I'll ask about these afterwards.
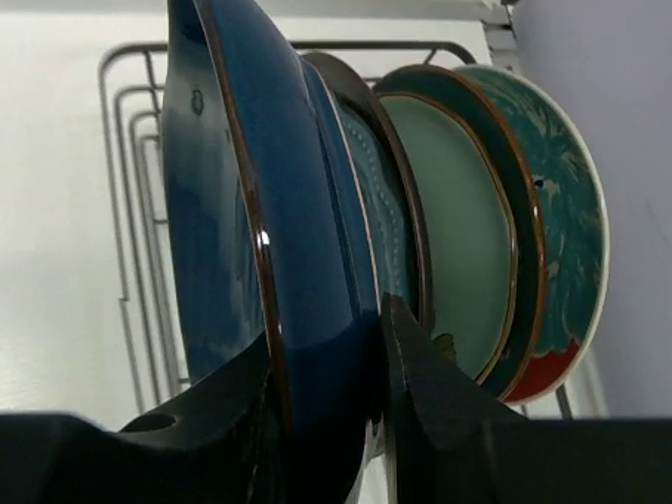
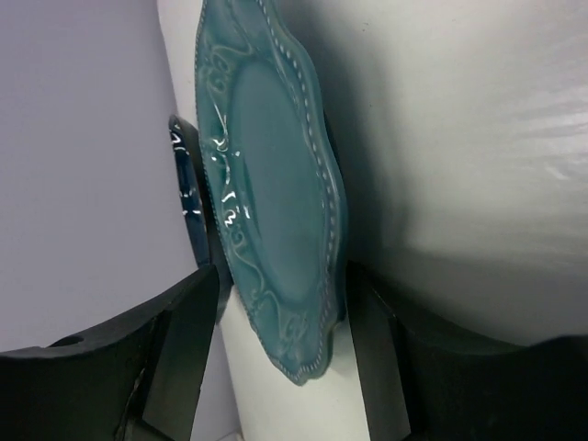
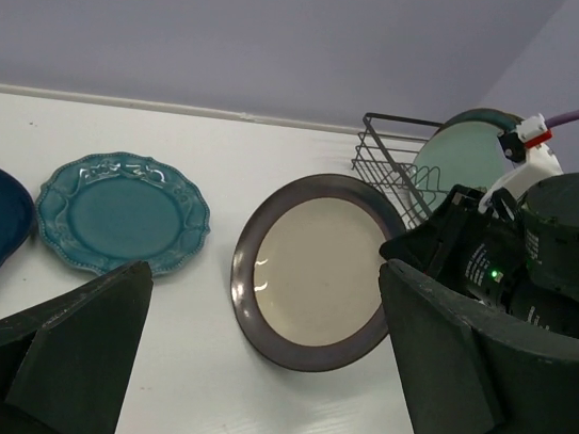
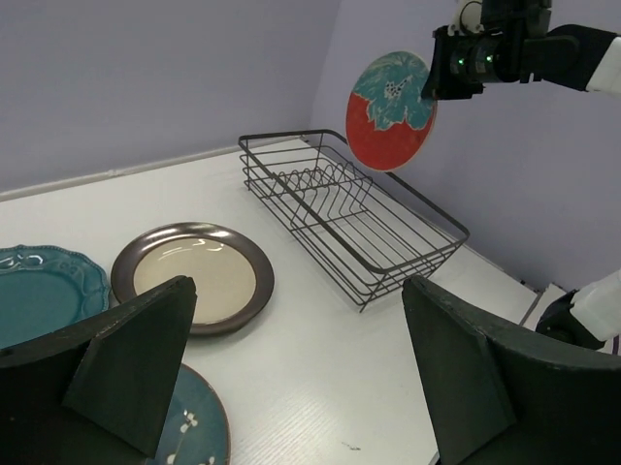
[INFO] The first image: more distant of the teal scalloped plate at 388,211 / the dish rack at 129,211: the dish rack
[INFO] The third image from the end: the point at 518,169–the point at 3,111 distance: 58.6 cm
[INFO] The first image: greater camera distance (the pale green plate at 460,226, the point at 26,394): the point at 26,394
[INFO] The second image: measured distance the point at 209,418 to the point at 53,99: 55.3 cm
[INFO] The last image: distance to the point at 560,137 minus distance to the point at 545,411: 62.7 cm
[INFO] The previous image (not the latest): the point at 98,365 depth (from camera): 10.6 cm
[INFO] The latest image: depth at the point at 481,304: 68.6 cm
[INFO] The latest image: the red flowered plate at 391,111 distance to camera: 61.4 cm
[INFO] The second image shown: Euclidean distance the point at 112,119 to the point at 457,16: 53.0 cm
